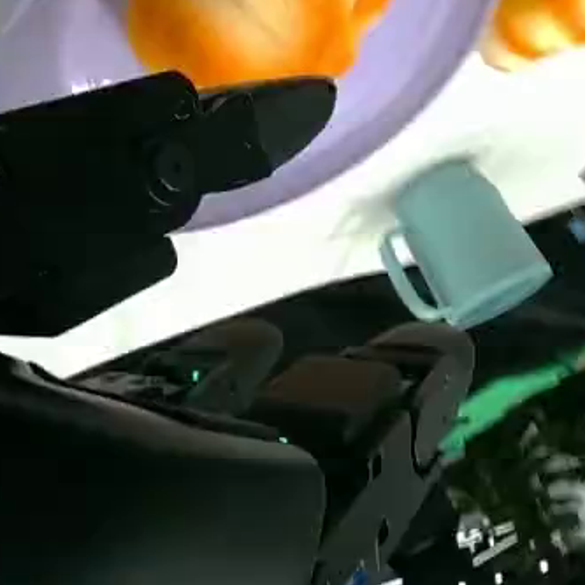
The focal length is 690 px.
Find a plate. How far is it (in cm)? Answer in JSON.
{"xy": [64, 43], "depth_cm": 21.9}
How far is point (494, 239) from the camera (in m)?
0.453
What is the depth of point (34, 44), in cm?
21.0
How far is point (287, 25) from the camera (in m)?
0.207
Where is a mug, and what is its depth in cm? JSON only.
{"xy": [482, 264], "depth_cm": 45.0}
